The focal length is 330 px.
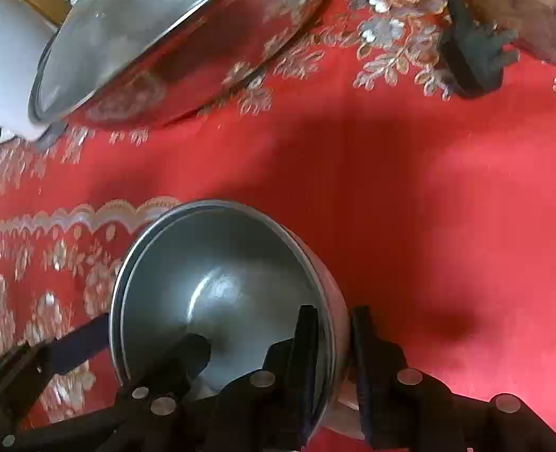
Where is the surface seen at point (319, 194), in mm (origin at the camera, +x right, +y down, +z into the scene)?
(19, -15, 149)

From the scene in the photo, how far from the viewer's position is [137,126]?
18.6cm

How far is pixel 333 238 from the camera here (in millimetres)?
141

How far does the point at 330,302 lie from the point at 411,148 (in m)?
0.085

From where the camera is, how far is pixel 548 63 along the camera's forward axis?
0.368 ft

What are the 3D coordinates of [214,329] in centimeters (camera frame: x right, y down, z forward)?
(-3.2, 4.8, 14.8)

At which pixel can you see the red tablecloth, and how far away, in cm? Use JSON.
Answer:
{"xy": [454, 212], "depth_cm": 12.1}

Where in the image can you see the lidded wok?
(196,0)

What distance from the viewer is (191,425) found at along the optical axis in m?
0.072

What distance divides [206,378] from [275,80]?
0.168 metres

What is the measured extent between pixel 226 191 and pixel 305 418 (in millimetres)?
127

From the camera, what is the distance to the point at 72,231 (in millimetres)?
241

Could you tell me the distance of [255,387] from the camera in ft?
0.245

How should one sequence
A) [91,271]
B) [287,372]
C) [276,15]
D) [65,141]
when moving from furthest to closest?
[65,141]
[91,271]
[276,15]
[287,372]

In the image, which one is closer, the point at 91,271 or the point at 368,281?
the point at 368,281

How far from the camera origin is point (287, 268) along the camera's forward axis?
0.436 ft

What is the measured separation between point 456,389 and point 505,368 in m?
0.022

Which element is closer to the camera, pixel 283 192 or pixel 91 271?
pixel 283 192

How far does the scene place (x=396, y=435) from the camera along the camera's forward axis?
0.062 m
